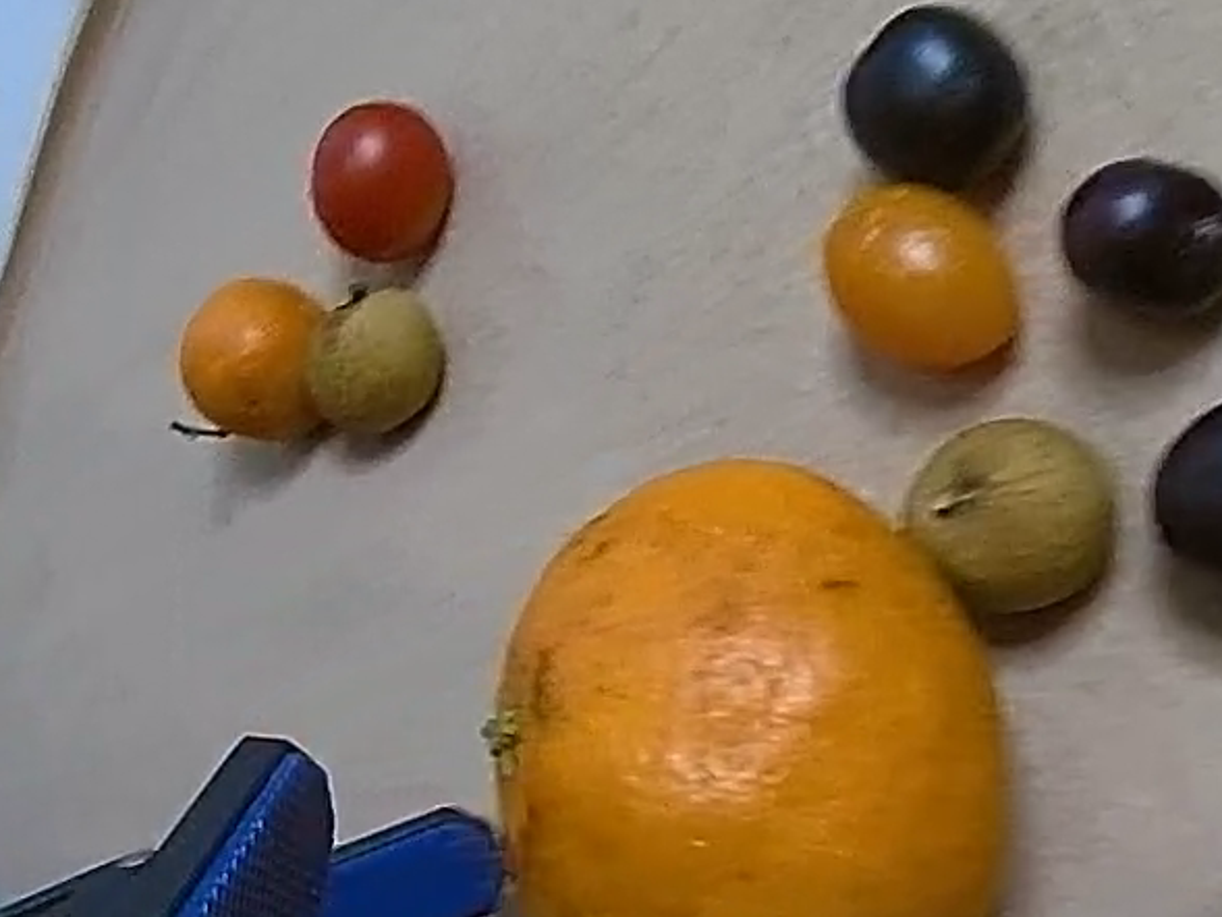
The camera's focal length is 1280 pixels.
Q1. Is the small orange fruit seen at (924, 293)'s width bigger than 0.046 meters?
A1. nope

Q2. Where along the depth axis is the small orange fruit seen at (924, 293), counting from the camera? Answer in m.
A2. 0.171 meters

